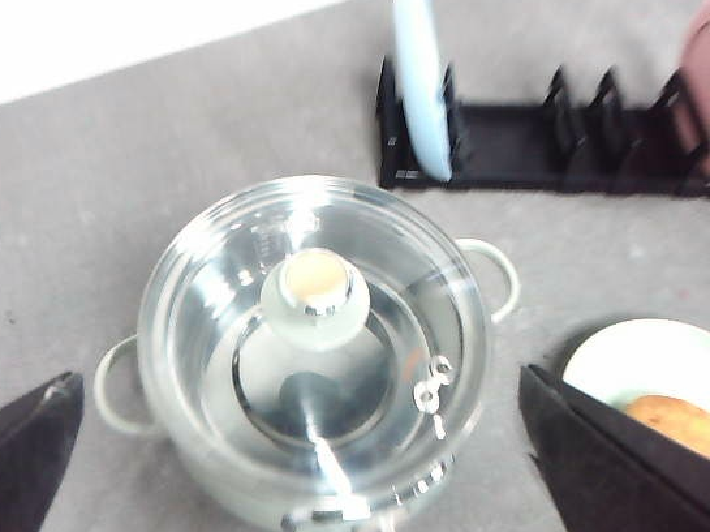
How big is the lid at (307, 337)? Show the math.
Actual span ≈ 24.0 cm
Opposite edges: (144, 300), (485, 379)
Span in pixels = √((485 - 144)² + (379 - 300)²) = 350 px
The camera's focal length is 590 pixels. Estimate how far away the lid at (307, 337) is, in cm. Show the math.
Distance from the camera = focal length × actual span / span in pixels = 590 × 24.0 / 350 = 40.5 cm
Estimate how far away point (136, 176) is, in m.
0.661
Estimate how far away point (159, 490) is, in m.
0.484
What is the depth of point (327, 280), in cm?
36.8
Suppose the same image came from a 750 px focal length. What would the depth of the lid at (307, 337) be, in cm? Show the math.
Distance from the camera = focal length × actual span / span in pixels = 750 × 24.0 / 350 = 51.4 cm
